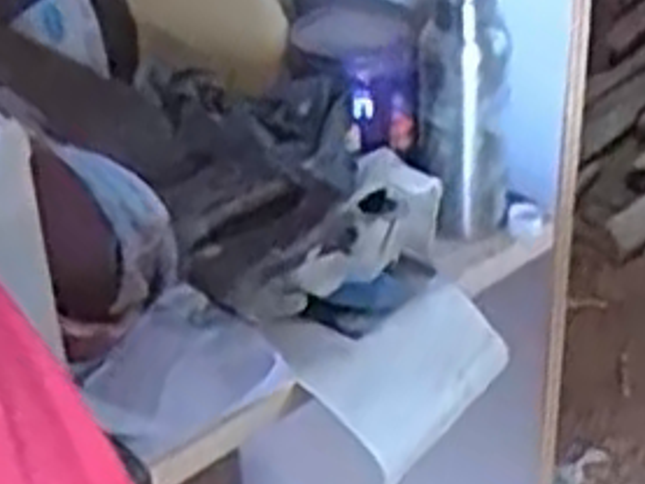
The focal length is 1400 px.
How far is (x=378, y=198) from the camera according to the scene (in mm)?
1103

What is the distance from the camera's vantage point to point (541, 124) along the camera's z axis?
1.168m

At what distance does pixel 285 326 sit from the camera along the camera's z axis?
103.4 centimetres

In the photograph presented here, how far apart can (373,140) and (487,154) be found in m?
0.092

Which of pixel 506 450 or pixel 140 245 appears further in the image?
pixel 506 450

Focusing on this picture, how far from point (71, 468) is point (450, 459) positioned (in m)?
1.177

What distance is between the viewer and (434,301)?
1.095 metres

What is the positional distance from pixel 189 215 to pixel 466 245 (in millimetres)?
230

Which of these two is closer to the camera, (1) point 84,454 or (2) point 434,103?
(1) point 84,454

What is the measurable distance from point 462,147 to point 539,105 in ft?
0.304

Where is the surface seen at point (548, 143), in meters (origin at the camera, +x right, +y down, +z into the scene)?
(0.190, -0.084, 1.168)

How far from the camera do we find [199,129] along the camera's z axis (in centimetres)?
108.3

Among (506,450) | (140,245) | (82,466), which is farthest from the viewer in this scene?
(506,450)

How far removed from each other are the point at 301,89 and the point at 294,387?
0.225 meters

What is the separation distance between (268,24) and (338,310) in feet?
0.825

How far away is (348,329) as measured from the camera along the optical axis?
1.060 m

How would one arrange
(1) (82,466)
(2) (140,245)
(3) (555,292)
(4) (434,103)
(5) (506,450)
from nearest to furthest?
(1) (82,466) → (2) (140,245) → (4) (434,103) → (3) (555,292) → (5) (506,450)

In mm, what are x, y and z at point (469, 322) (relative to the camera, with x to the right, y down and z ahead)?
(115, 63, 1089)

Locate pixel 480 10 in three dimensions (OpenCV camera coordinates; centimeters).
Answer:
(12.3, -18.0, 108.3)

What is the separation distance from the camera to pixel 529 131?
1.175 metres

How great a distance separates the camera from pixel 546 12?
113.0 centimetres

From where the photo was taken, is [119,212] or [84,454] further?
[119,212]

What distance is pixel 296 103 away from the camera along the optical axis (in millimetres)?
1033
